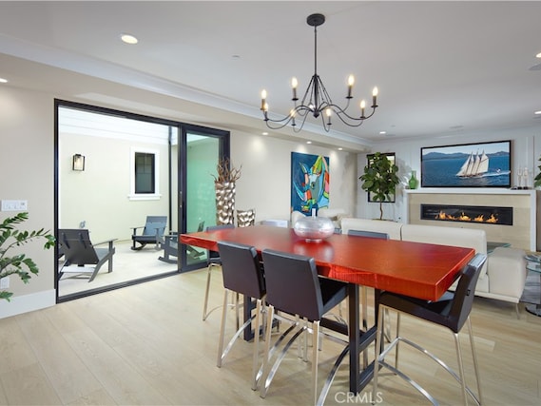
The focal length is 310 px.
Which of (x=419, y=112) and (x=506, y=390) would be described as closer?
(x=506, y=390)

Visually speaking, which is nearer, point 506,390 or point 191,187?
point 506,390

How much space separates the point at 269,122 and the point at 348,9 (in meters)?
3.21

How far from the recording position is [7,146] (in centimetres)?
314

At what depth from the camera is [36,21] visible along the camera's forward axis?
2430 millimetres

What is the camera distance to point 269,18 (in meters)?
2.39

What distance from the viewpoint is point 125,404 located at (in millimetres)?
1881

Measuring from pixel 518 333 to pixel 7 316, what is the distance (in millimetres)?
4837

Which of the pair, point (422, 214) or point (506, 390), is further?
point (422, 214)

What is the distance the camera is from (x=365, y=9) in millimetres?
2256

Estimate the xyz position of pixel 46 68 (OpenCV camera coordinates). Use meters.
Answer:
(-2.08, -1.24, 2.92)

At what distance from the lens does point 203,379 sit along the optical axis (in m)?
2.12

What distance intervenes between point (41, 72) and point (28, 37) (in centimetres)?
33

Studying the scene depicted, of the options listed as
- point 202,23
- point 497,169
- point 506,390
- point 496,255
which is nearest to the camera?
point 506,390

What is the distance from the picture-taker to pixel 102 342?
2.62 m

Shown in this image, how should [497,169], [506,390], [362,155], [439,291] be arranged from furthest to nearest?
[362,155], [497,169], [506,390], [439,291]

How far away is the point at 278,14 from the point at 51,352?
313cm

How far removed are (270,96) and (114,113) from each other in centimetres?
205

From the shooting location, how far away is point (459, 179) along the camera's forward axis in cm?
729

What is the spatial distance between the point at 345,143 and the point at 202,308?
542cm

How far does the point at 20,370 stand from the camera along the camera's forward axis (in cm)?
223

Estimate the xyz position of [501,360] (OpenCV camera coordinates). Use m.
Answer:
(1.73, 1.18, 2.31)

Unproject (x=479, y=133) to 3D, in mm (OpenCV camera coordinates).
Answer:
(4754, -1577, 7037)
